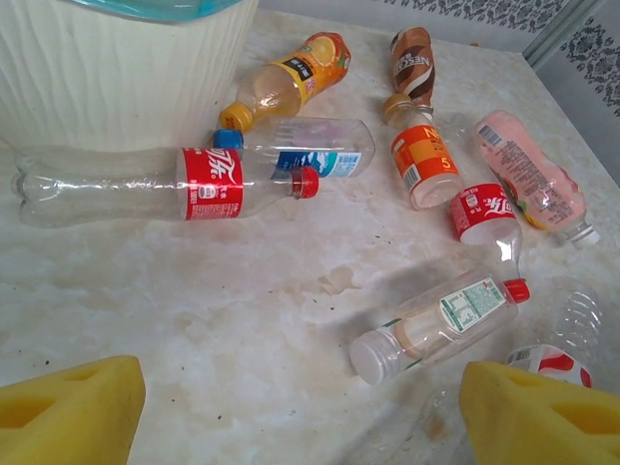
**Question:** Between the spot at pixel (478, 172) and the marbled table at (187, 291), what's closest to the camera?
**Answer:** marbled table at (187, 291)

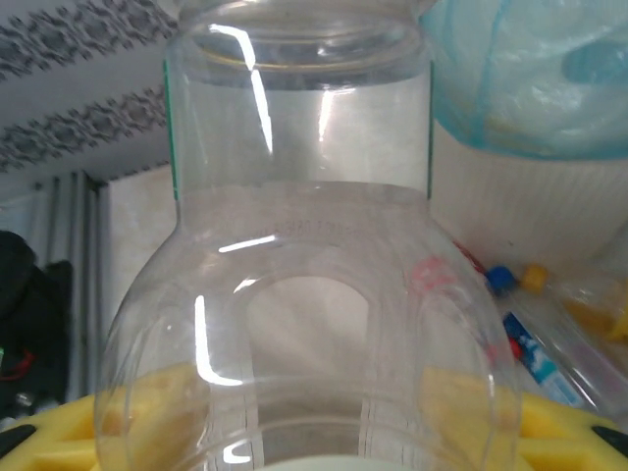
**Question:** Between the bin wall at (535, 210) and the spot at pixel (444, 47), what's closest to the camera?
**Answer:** spot at pixel (444, 47)

